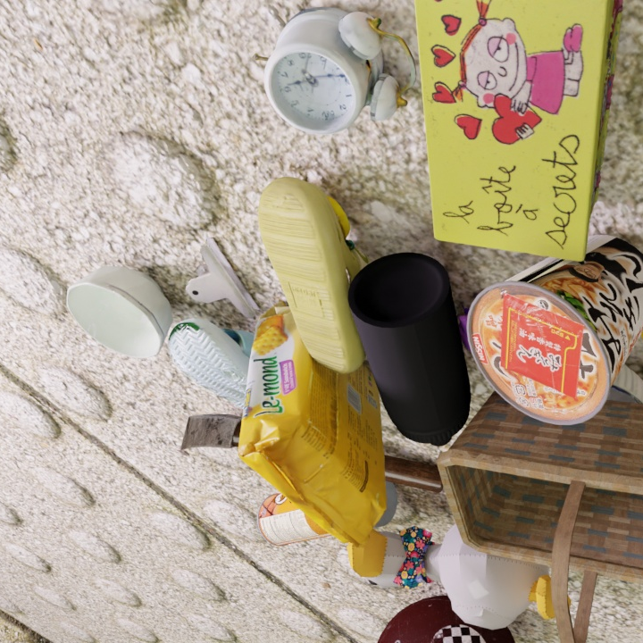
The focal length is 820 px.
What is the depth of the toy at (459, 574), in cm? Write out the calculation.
Edges: (385, 543), (553, 615)
Physical span across the line of sight ≈ 22.5 cm
Apparent span = √((553 - 385)² + (615 - 543)²) = 183 px
Distance from the camera = focal length × physical span / apparent span = 820 × 22.5 / 183 = 100.8 cm
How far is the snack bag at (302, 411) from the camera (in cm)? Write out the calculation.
Edges: (275, 308), (361, 543)
Physical span across the line of sight ≈ 24.7 cm
Apparent span = √((361 - 275)² + (543 - 308)²) = 250 px
Distance from the camera = focal length × physical span / apparent span = 820 × 24.7 / 250 = 81.0 cm
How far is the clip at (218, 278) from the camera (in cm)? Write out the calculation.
Edges: (206, 239), (257, 316)
Physical span across the line of sight ≈ 9.9 cm
Apparent span = √((257 - 206)² + (316 - 239)²) = 92 px
Distance from the camera = focal length × physical span / apparent span = 820 × 9.9 / 92 = 88.2 cm
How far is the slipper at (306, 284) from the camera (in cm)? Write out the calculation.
Edges: (284, 177), (357, 369)
Physical span across the line of sight ≈ 18.7 cm
Apparent span = √((357 - 284)² + (369 - 177)²) = 205 px
Distance from the camera = focal length × physical span / apparent span = 820 × 18.7 / 205 = 74.8 cm
